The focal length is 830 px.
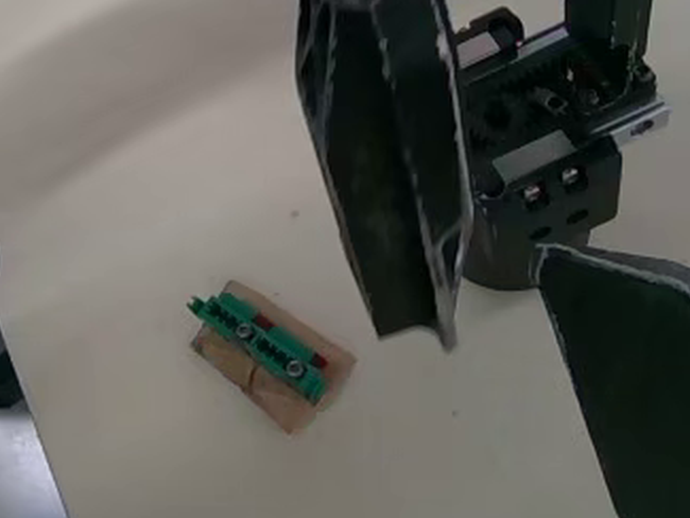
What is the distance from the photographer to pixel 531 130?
0.226 meters

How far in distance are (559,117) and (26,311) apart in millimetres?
195

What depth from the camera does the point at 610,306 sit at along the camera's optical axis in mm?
93

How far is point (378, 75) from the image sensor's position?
83mm

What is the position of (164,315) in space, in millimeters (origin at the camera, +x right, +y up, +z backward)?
(-62, -20, -284)

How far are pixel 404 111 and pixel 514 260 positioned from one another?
0.554 feet

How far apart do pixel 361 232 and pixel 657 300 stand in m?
0.031

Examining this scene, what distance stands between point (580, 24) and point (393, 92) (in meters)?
0.153

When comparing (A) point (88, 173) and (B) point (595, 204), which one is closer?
(B) point (595, 204)

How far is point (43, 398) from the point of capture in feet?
0.910

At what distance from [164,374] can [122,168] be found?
3.49 inches

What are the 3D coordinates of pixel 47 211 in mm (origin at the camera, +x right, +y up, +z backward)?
(-116, 18, -315)

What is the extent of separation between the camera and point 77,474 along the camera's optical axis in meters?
0.264

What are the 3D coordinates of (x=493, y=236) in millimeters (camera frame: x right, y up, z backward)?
(41, 6, -237)

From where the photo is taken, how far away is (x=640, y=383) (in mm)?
89

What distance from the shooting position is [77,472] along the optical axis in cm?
26.4

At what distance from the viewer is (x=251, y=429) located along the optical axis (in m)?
0.262

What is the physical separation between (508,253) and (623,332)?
15.6 centimetres

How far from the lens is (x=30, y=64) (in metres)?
0.354
